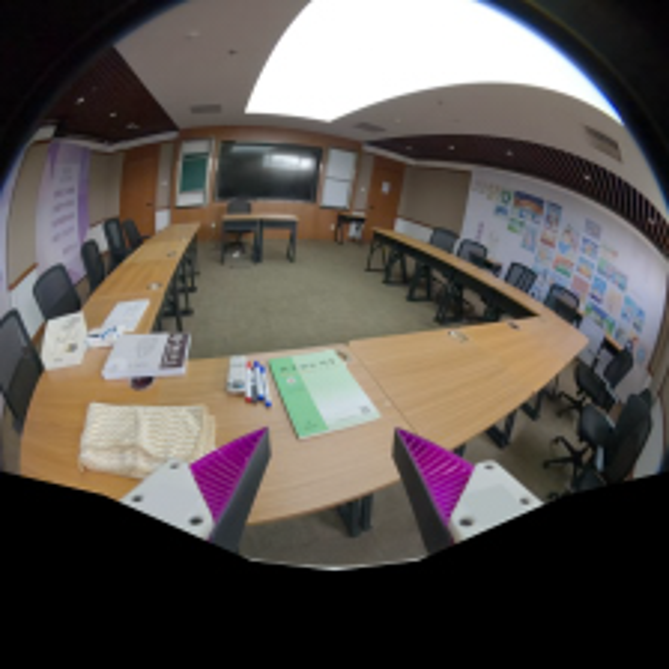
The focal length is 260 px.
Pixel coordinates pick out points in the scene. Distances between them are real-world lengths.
<question>Quick check: how far is the point at <141, 306> from the point at <240, 243>?</question>
<answer>roughly 151.6 inches</answer>
<question>Find the depth of the point at <443, 333>.</question>
<answer>Around 42.6 inches.</answer>
<question>Camera distance of the point at <141, 306>?</question>
<answer>Roughly 35.1 inches.</answer>
<question>depth of the point at <240, 243></question>
<answer>Maybe 170.2 inches.</answer>
<question>Could you estimate how far the point at <461, 476> is from the camera?</question>
<answer>The camera is 3.5 inches from the point at <461, 476>.</answer>
<question>Give the depth of the point at <195, 294> relative to the camera.</question>
<answer>Around 105.7 inches.</answer>
<question>From the camera, how far is the point at <156, 303>?</question>
<answer>Roughly 37.3 inches.</answer>
